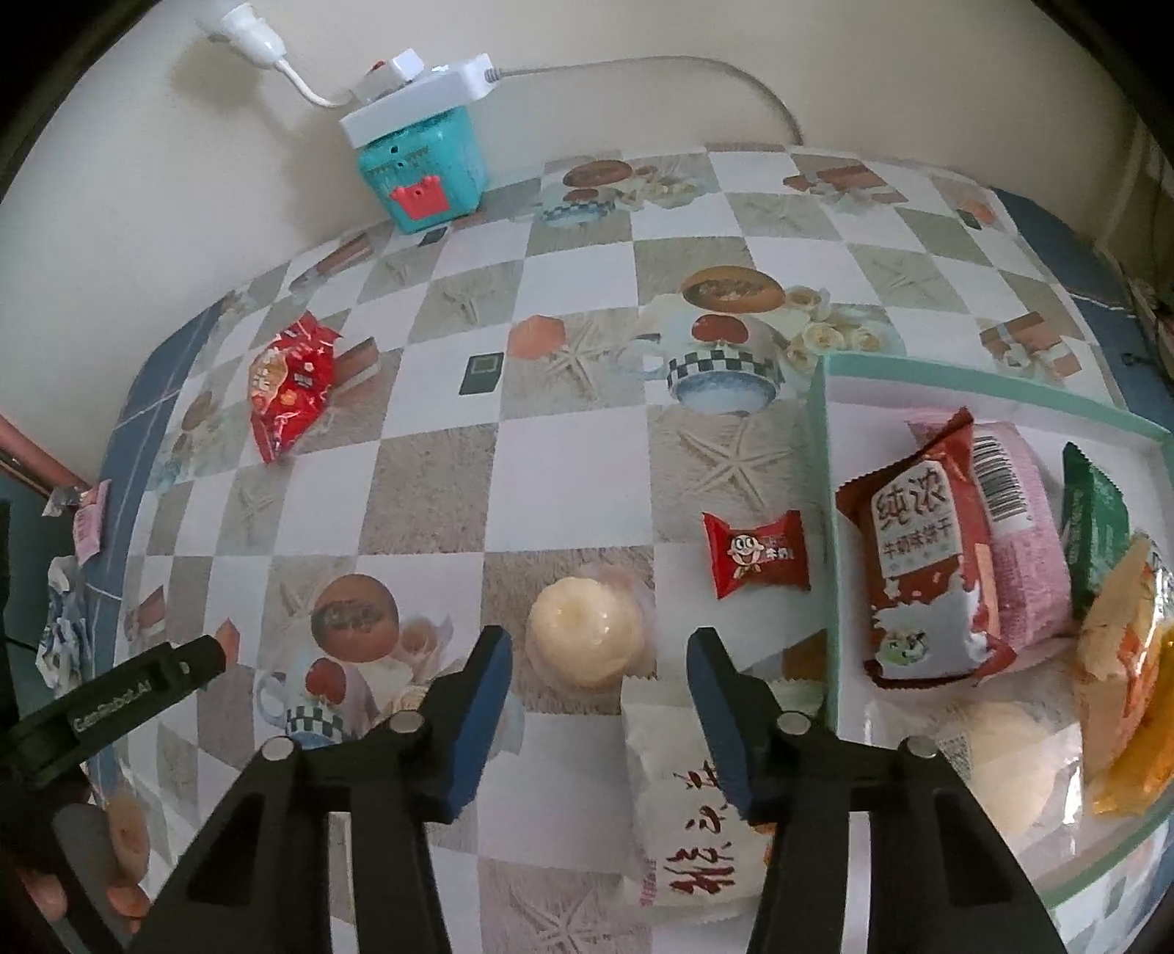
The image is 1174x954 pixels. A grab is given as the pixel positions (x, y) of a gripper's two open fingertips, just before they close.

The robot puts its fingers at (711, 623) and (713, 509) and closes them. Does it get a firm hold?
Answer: Yes

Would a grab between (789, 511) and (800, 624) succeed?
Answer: No

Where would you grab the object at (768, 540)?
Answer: [[729, 477], [766, 647]]

